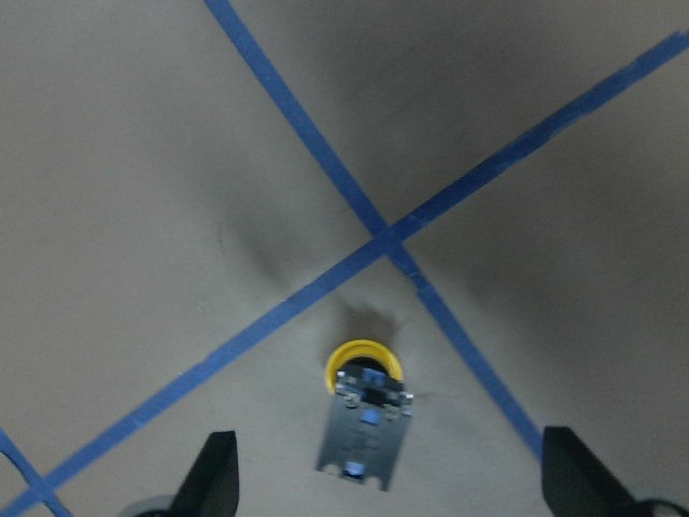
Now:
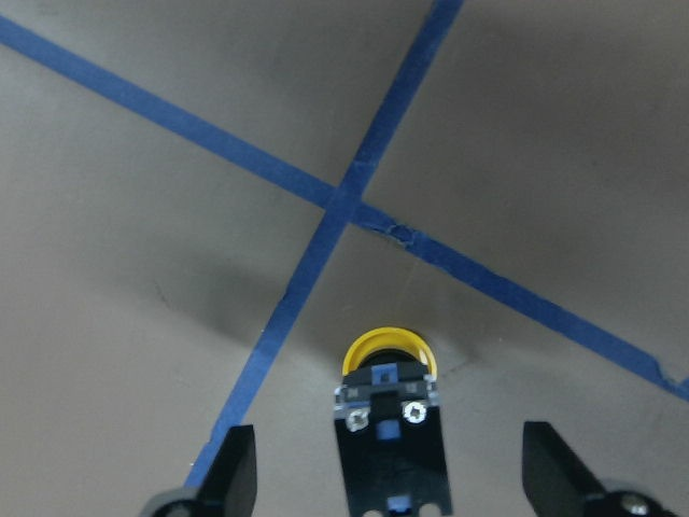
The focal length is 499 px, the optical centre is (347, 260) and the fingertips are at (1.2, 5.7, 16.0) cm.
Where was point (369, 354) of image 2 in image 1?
[358, 357]
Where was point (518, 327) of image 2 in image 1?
[468, 388]
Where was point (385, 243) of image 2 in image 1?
[404, 283]
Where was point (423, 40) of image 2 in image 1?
[500, 156]
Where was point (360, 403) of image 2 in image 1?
[354, 389]
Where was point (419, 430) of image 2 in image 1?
[391, 426]
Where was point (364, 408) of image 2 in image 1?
[357, 394]
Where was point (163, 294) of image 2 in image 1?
[221, 237]
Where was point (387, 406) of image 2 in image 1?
[373, 400]
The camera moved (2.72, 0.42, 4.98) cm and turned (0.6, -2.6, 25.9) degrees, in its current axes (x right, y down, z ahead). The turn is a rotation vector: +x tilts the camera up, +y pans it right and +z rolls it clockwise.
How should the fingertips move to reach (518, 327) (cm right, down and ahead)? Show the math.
Same point in image 1: (468, 388)
Lens distortion: small
Without the rotation = (468, 388) rotated by (-0.6, 2.6, -25.9) degrees = (538, 323)
Shift in x = 538 - 518 = 20 px
Pixels from centre = 538 - 347 = 191 px
Depth = (focal length * move right - pixels from centre * move ahead) / shift = (499 * 2.72 - 191 * 4.98) / 20 = (1357.28 - 951.18) / 20 = 406.1 / 20 = 20.3 cm
Right of the camera = (x - centre x) * depth / focal length = (518 - 347) * 20.3 / 499 = 7.0 cm
Down from the camera = (y - centre y) * depth / focal length = (327 - 260) * 20.3 / 499 = 2.7 cm
From the fingertips = (right, down, depth) - fingertips = (7.0, 2.7, 20.3) - (1.2, 5.7, 16.0) = (5.8, -3.0, 4.3) cm
Is that point where the fingertips would close? no
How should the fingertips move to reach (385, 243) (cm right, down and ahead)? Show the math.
Same point in image 1: (404, 283)
Lens distortion: small
Without the rotation = (404, 283) rotated by (-0.6, 2.6, -25.9) degrees = (432, 256)
Shift in x = 432 - 385 = 47 px
Pixels from centre = 432 - 347 = 85 px
Depth = (focal length * move right - pixels from centre * move ahead) / shift = (499 * 2.72 - 85 * 4.98) / 47 = (1357.28 - 423.3) / 47 = 933.98 / 47 = 19.9 cm
Right of the camera = (x - centre x) * depth / focal length = (385 - 347) * 19.9 / 499 = 1.5 cm
Down from the camera = (y - centre y) * depth / focal length = (243 - 260) * 19.9 / 499 = -0.7 cm
From the fingertips = (right, down, depth) - fingertips = (1.5, -0.7, 19.9) - (1.2, 5.7, 16.0) = (0.3, -6.4, 3.9) cm
Is that point where the fingertips would close? no
